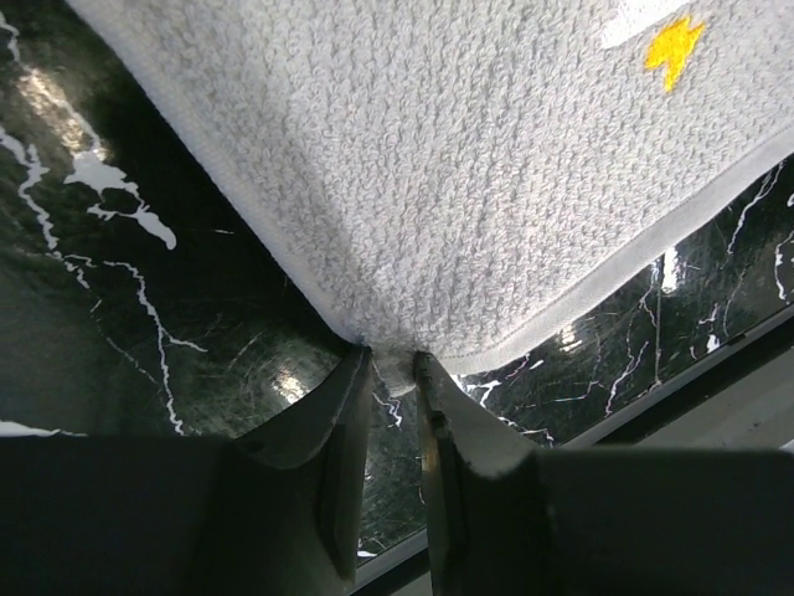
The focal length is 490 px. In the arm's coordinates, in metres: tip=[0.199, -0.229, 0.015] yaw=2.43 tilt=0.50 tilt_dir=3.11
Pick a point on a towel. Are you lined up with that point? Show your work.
Towel: pixel (459, 170)
Where the gripper would land: (392, 365)
Error right in the picture ≈ 0.016 m
Error up in the picture ≈ 0.061 m
Picture right, in the arm's axes = (cos(yaw), sin(yaw)) = (cos(2.43), sin(2.43)) = (-0.757, 0.653)
Picture up, in the arm's axes = (-sin(yaw), cos(yaw)) = (-0.653, -0.757)
Move = error right * picture right + error up * picture up = 0.016 * (-0.757, 0.653) + 0.061 * (-0.653, -0.757) = (-0.052, -0.036) m
New position = tip + move = (0.199, -0.229) + (-0.052, -0.036) = (0.147, -0.265) m
Distance to move = sqrt((-0.052)^2 + (-0.036)^2) = 0.063 m
Lined up (within 0.02 m)? 0.063 >= 0.02, so no
